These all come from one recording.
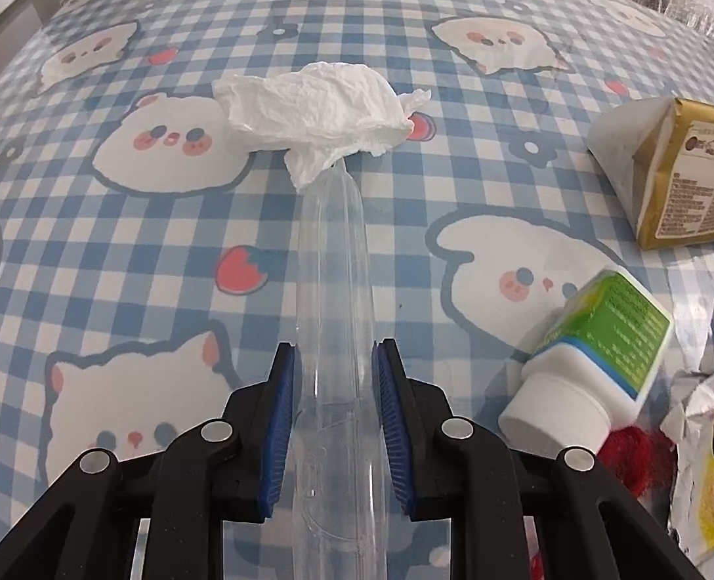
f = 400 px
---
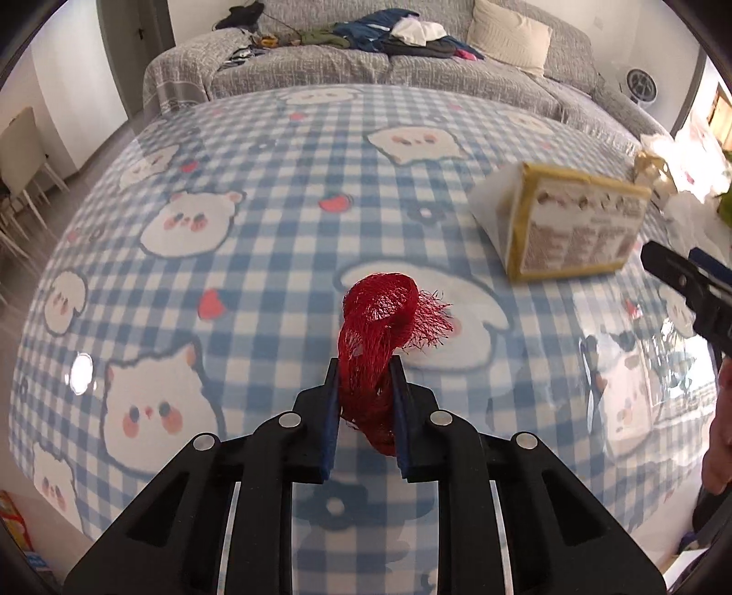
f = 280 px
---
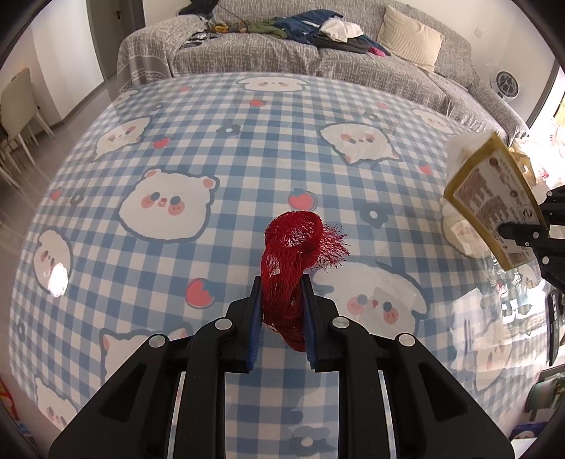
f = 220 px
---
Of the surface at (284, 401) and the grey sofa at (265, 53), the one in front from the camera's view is the surface at (284, 401).
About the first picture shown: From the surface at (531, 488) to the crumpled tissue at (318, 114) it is 139 millimeters.
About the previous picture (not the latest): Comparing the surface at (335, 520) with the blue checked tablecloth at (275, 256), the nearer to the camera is the surface at (335, 520).
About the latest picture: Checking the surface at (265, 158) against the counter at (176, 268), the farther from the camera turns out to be the surface at (265, 158).
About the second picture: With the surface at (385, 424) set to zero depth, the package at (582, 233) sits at 44 millimeters.
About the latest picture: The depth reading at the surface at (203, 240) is 168 millimeters.
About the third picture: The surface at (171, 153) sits 216 millimeters from the camera.
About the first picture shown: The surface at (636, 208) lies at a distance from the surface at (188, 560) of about 216 millimeters.
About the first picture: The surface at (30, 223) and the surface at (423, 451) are 230 millimeters apart.
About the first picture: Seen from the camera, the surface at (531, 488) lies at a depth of 67 millimeters.
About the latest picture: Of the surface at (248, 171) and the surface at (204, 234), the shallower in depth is the surface at (204, 234).
